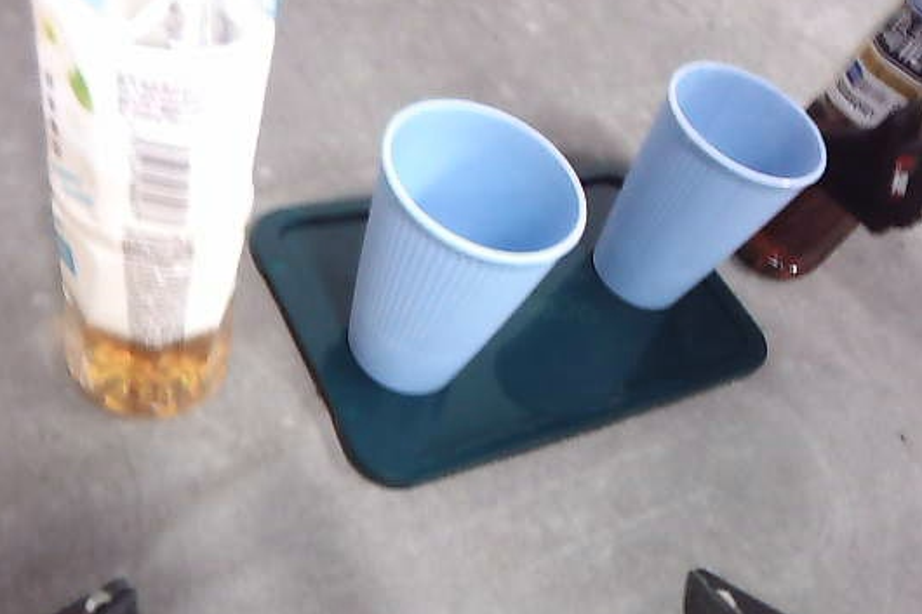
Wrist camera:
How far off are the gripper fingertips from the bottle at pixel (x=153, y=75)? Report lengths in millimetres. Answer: 150
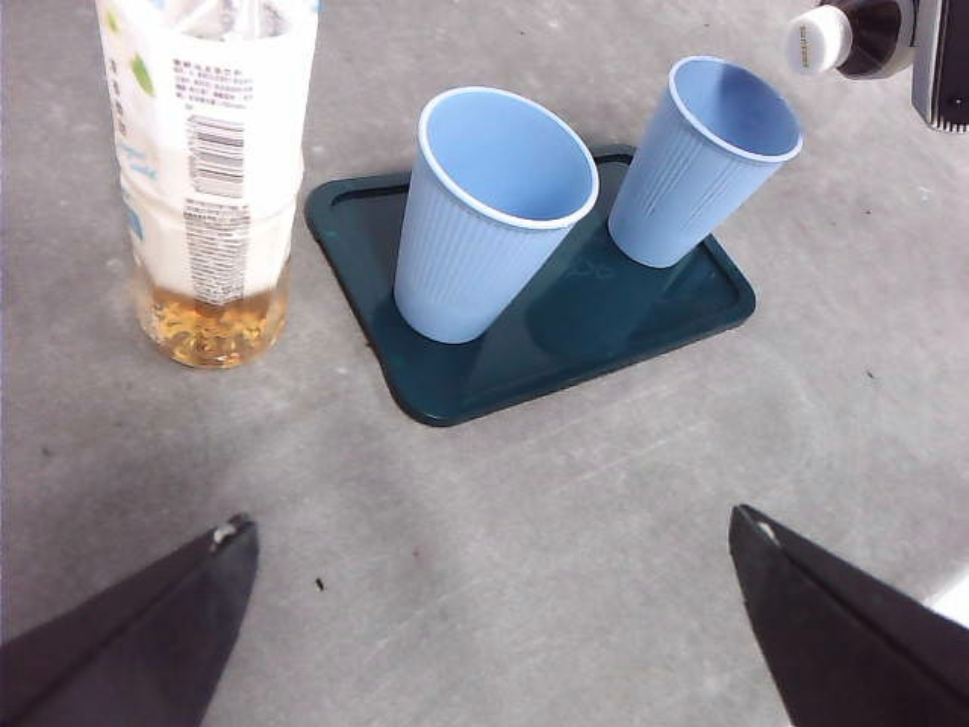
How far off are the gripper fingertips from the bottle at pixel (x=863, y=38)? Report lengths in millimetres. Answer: 357
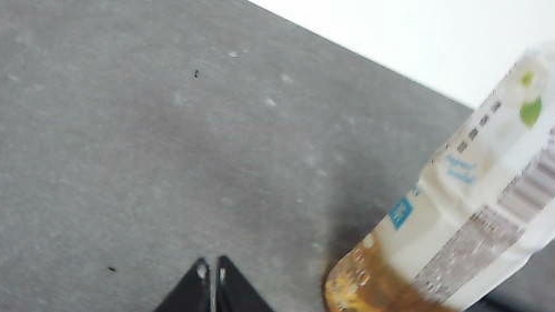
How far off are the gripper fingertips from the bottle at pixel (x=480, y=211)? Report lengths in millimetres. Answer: 156
